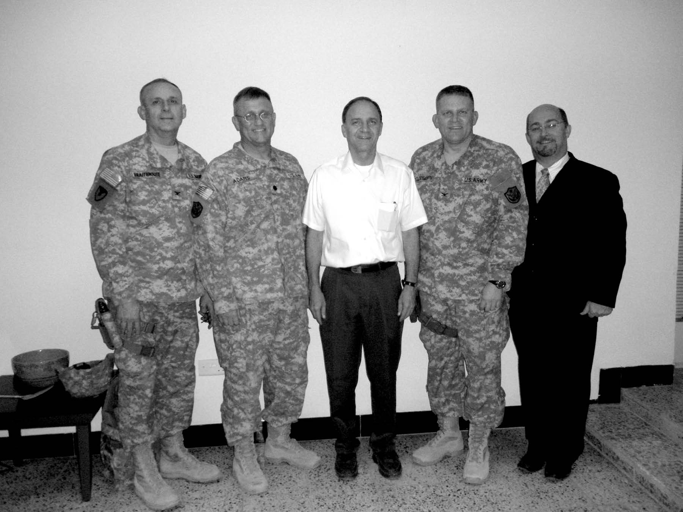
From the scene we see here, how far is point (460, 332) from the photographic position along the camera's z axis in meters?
2.17

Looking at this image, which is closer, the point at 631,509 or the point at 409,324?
the point at 631,509

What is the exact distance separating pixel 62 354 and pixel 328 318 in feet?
4.75

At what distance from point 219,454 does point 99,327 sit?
100cm

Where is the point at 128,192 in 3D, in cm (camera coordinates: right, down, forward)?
(-98, -29, 196)

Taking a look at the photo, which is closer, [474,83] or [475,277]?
[475,277]

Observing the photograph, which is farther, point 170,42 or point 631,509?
point 170,42

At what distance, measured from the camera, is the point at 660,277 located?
109 inches

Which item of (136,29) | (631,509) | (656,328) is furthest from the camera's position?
(656,328)

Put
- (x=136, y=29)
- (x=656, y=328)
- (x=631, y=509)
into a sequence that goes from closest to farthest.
(x=631, y=509) → (x=136, y=29) → (x=656, y=328)

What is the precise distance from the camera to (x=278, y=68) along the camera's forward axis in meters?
2.40

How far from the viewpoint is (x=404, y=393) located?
2688mm

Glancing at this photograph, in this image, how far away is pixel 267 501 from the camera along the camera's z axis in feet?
6.69

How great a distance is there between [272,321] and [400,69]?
5.23 ft

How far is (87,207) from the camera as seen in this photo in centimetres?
239

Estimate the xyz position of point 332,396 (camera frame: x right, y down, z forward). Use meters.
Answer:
(-0.04, 0.71, 2.16)

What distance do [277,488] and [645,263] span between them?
2614mm

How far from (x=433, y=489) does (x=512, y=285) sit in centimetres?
109

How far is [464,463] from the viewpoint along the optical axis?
2.30 meters

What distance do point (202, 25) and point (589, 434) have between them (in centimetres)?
318

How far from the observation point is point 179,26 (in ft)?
7.60

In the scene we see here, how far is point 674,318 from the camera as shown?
9.27ft

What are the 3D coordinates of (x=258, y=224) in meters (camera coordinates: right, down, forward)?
(-0.40, -0.15, 2.06)
